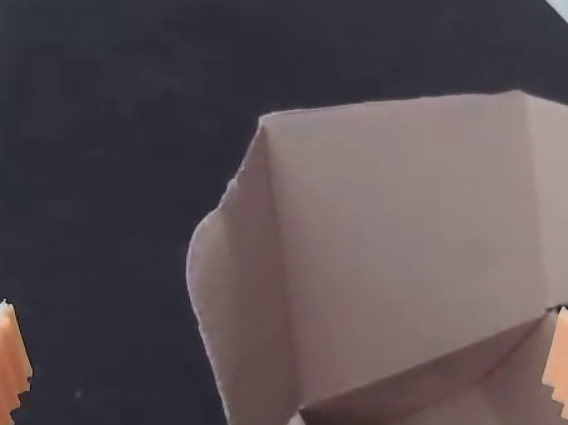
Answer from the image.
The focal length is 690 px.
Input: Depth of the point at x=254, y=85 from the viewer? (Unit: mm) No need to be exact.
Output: Roughly 577 mm.
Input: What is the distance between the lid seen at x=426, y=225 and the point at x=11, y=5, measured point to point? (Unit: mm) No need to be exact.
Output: Roughly 460 mm.
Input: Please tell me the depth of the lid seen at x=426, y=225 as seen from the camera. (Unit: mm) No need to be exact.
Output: Roughly 323 mm.
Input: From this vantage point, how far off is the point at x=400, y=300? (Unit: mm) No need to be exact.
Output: Roughly 316 mm.
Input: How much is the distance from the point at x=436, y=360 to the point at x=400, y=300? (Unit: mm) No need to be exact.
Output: Roughly 42 mm.
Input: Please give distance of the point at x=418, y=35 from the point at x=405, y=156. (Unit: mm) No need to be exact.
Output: Roughly 425 mm.
